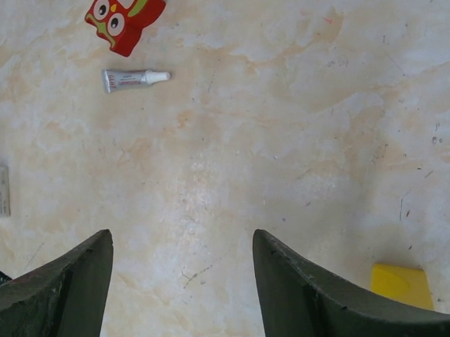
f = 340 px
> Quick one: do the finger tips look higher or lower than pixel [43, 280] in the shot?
In the shot, the finger tips appear higher than pixel [43, 280].
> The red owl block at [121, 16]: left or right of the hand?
That's left.
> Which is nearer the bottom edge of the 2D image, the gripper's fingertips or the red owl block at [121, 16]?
The gripper's fingertips are closer to the bottom edge than the red owl block at [121, 16].
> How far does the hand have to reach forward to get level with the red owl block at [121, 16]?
7.6 in from the fingertips.
